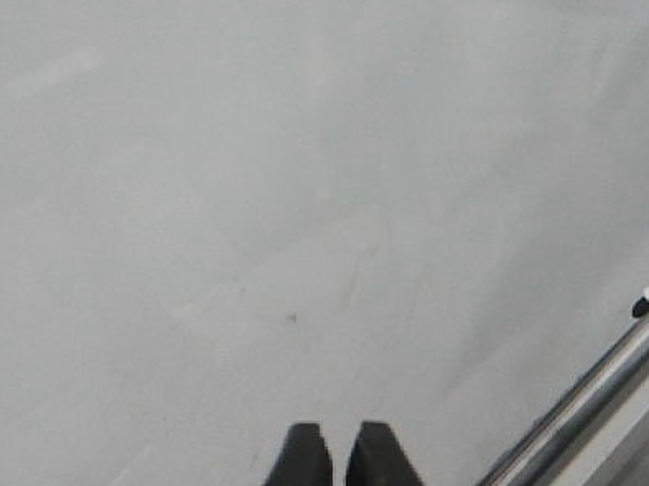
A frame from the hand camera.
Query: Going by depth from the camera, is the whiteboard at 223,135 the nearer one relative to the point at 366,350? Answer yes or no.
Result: Yes
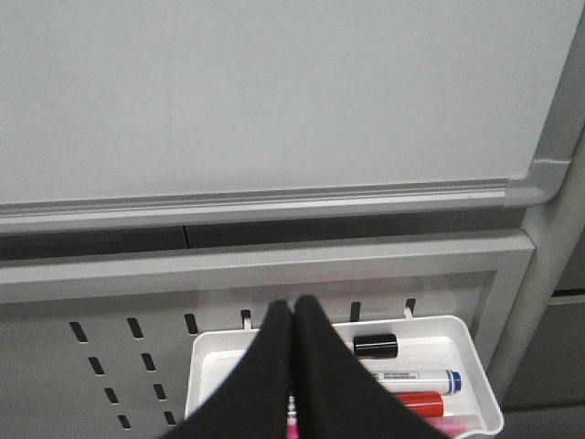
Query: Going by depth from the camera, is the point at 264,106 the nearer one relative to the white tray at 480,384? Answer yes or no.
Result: Yes
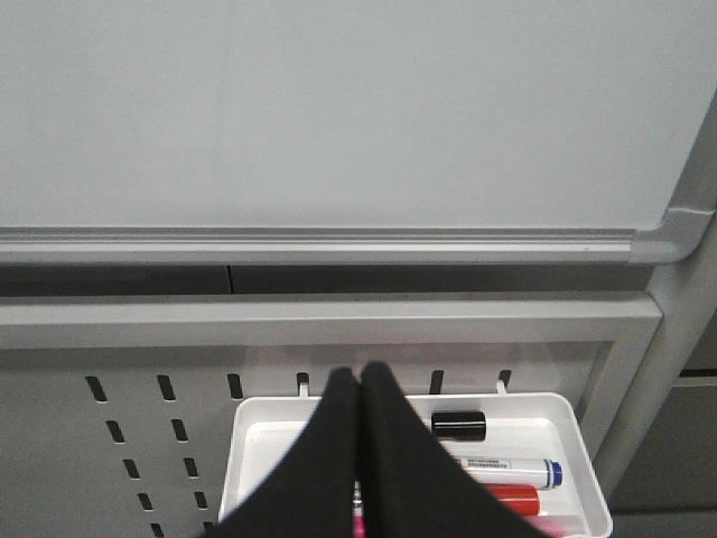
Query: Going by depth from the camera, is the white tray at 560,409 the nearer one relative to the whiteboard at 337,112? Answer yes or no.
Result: No
